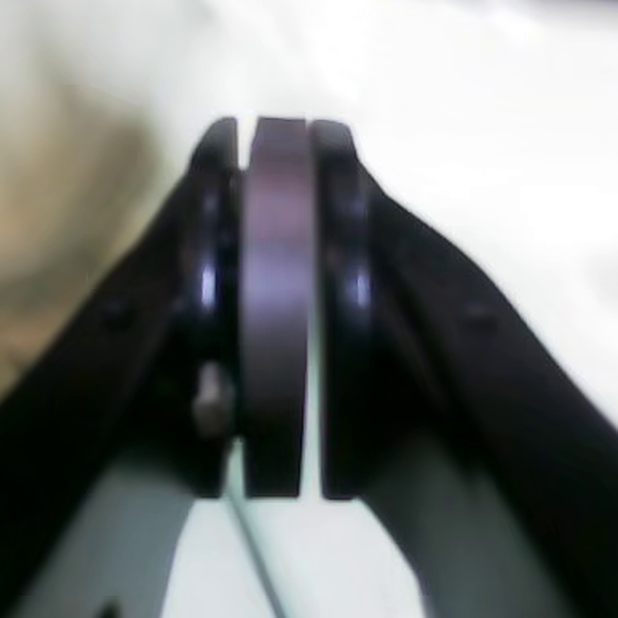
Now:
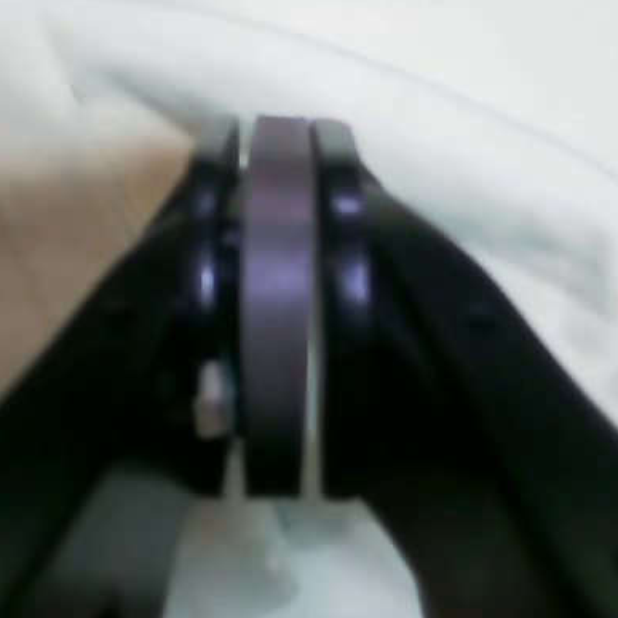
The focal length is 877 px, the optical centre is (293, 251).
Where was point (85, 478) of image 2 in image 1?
on the gripper
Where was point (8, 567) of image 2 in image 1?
on the gripper
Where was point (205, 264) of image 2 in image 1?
on the gripper
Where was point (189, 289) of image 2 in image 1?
on the gripper
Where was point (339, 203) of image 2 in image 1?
on the gripper
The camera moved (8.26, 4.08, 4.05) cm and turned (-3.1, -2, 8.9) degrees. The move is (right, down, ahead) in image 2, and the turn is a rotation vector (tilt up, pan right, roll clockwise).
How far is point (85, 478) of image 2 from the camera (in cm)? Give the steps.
In image 1: it moves with the camera, so can't triangulate
Depth by eye: about 6.6 cm
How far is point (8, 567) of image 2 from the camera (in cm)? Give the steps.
In image 1: it moves with the camera, so can't triangulate
Depth by eye: about 5.7 cm
